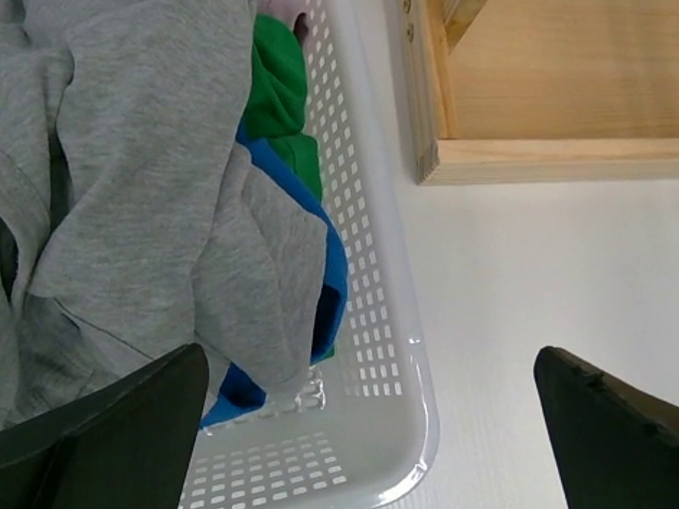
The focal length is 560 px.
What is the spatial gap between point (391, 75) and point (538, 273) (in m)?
0.188

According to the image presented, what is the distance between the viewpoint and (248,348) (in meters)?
0.250

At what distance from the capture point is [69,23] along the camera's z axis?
0.765 feet

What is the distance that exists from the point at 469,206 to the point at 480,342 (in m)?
0.102

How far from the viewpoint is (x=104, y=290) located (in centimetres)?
20.8

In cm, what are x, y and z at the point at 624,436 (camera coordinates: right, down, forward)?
(4.9, 3.1, 9.2)

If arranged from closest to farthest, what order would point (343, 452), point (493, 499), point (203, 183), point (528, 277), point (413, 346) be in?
point (203, 183)
point (413, 346)
point (343, 452)
point (493, 499)
point (528, 277)

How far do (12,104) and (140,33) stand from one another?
51 millimetres

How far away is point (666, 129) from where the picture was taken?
0.457m

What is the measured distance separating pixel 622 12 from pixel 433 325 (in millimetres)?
322

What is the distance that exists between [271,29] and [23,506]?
30.5cm

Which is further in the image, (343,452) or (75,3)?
(343,452)

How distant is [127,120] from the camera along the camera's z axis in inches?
8.15

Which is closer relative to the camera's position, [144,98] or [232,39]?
[144,98]

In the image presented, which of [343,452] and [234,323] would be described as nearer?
[234,323]

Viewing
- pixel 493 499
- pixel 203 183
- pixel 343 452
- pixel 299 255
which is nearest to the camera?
pixel 203 183

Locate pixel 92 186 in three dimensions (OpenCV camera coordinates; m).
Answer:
(-0.086, -0.023, 0.204)

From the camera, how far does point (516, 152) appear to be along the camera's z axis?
0.380 m

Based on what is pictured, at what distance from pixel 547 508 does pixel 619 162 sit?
25.8 cm

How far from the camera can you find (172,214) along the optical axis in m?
0.216

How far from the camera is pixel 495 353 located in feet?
1.314

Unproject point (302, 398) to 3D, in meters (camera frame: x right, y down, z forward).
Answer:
(-0.024, 0.094, 0.364)

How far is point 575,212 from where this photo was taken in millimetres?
433
